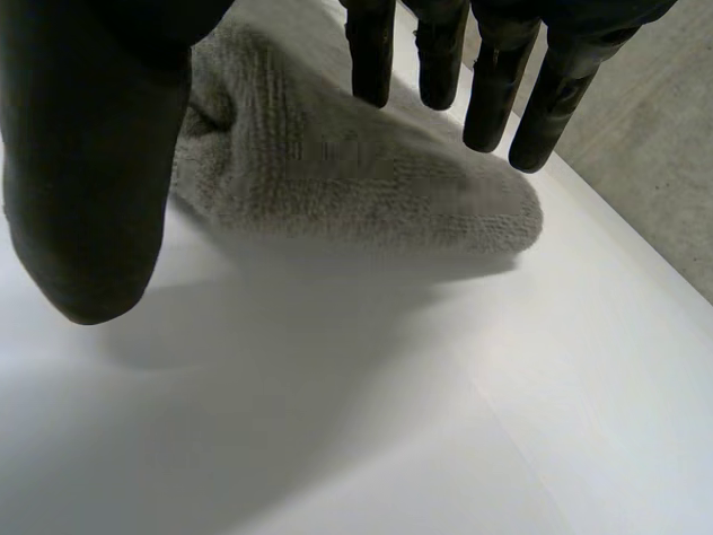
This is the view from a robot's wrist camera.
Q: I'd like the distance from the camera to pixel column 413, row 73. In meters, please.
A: 0.591
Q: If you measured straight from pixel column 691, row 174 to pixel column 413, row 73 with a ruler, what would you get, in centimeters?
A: 37.7
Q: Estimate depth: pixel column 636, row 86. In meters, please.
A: 0.595
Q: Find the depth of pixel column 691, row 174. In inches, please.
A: 22.1
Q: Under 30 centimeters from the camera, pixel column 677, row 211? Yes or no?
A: no
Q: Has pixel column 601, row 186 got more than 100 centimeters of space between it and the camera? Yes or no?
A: no
